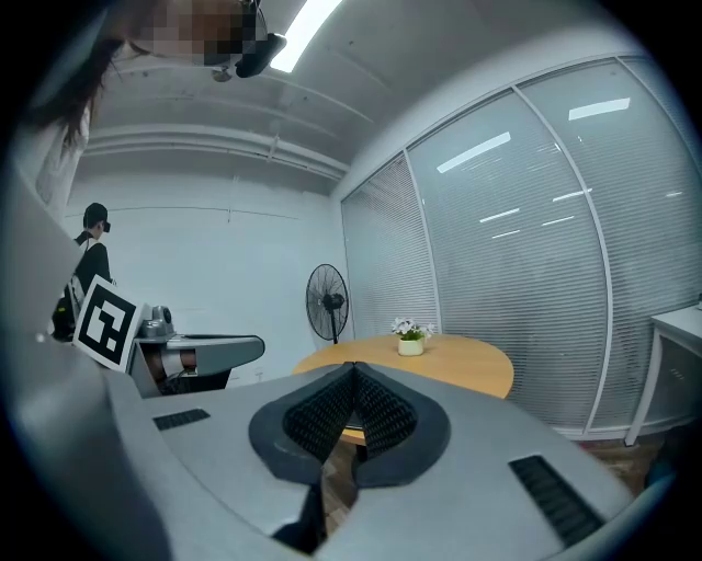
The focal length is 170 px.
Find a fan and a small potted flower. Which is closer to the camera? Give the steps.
Fan: at (327, 297), depth ~ 165.4 cm
Small potted flower: at (410, 345), depth ~ 75.1 cm
Comparison: 75.1 < 165.4
Closer to the camera: small potted flower
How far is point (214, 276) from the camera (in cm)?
135.6
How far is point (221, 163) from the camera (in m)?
1.456
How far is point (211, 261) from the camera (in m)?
1.350
